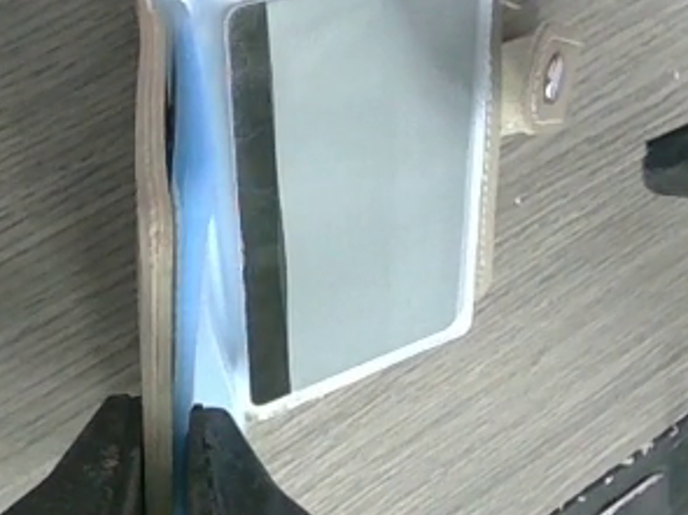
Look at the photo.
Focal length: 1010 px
Question: how far the spot at 483,273 from the spot at 94,82
Give it in m.
Answer: 0.119 m

Question: how far apart the spot at 136,481 and the spot at 563,294
Give it in m.
Answer: 0.190 m

Question: Depth of the spot at 563,294 from the viewer in m?
Answer: 0.285 m

Question: Report the point-to-point distance between the spot at 621,99 and the spot at 486,50. Give it in m.
Answer: 0.070 m

Question: Find the distance between the spot at 94,82 and the camera. Give it in m.
Answer: 0.171 m

Question: depth from camera for the spot at 136,481
Give it in m.
Answer: 0.114 m

Question: Camera-to-spot at 528,171 range in m?
Answer: 0.254 m

Question: I'd like the distance from the camera to the spot at 621,99. Give it in m.
Answer: 0.265 m

